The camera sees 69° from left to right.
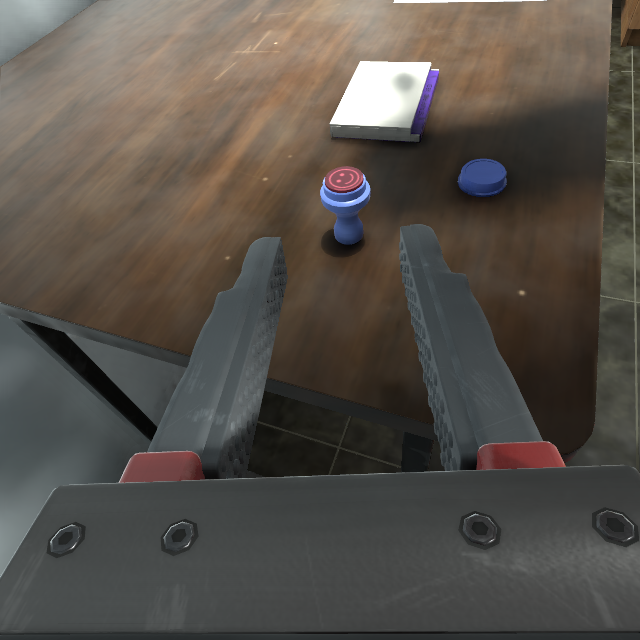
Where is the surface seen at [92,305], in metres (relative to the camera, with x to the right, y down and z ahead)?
(-0.135, -0.009, 0.273)

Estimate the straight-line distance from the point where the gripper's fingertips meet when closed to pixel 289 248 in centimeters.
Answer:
12.0

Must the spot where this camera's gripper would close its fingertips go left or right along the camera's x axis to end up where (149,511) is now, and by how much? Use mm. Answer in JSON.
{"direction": "left", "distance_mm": 31}

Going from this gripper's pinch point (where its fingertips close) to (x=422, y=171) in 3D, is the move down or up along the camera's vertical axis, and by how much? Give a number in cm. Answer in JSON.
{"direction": "up", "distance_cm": 7.6}

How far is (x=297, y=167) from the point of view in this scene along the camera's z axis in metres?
0.33

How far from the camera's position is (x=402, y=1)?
48.1 centimetres

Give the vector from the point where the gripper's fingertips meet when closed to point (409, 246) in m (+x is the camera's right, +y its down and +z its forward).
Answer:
(0.020, 0.001, -0.021)

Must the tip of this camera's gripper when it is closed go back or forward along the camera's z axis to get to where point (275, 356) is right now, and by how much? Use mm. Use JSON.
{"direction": "forward", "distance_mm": 70}

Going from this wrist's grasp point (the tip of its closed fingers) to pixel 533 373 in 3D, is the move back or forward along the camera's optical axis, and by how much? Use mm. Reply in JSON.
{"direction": "forward", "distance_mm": 47}

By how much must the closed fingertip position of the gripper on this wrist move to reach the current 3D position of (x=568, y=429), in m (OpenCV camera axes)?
(0.098, 0.071, 0.030)

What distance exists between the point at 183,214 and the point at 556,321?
23.8 centimetres

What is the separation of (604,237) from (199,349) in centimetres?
139.8

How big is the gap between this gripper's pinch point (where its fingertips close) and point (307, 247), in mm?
117

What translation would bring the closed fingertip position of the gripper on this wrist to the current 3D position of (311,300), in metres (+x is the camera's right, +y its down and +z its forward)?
(-0.013, 0.013, 0.089)

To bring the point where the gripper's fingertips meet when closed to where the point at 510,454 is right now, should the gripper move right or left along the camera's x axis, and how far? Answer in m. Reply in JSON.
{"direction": "right", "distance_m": 0.022}

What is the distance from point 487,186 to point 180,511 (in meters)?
0.27

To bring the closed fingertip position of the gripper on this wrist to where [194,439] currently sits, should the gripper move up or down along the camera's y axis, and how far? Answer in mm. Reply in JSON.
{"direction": "down", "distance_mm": 46}

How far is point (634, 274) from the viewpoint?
1.16 metres

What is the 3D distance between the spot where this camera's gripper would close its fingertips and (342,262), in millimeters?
104

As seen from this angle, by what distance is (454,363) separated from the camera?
0.313 feet
